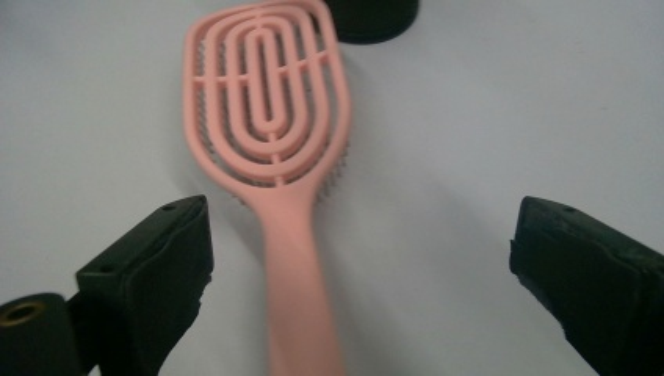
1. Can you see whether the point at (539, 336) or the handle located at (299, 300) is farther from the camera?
point at (539, 336)
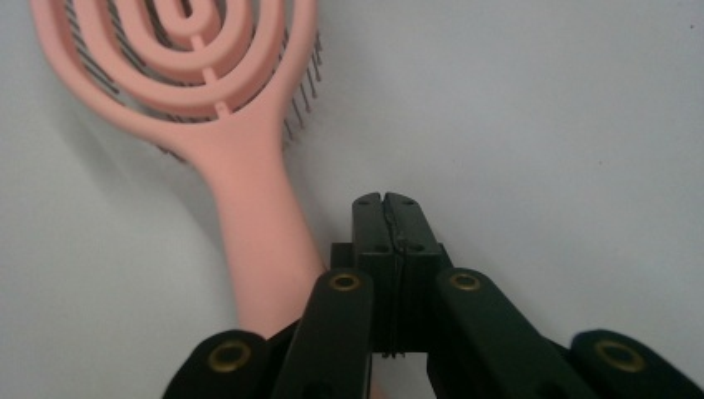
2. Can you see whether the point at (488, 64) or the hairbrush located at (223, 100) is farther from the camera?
point at (488, 64)
